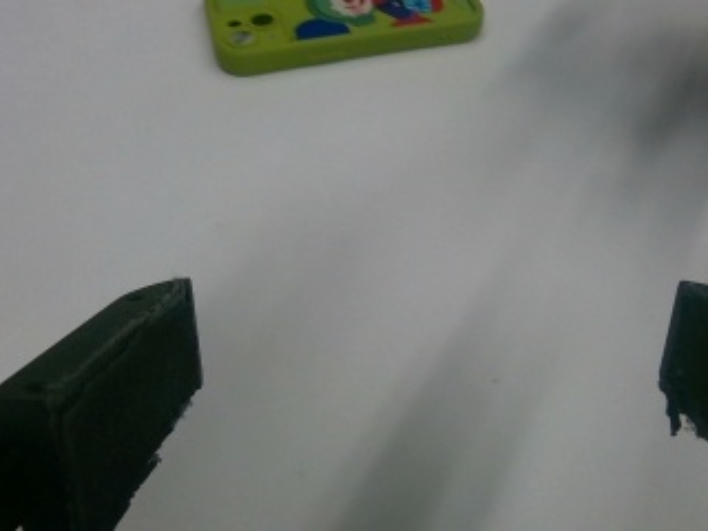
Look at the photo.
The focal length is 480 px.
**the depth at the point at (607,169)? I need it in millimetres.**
I'd estimate 222 millimetres.

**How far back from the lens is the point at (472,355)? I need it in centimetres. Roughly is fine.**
18 centimetres from the camera.

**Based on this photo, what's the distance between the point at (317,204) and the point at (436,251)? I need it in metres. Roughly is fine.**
Just about 0.06 metres.

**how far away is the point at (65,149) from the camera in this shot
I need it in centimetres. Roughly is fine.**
The camera is 23 centimetres from the point at (65,149).

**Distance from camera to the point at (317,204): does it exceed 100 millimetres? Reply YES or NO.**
YES

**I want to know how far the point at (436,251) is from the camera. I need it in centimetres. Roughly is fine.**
Roughly 20 centimetres from the viewpoint.

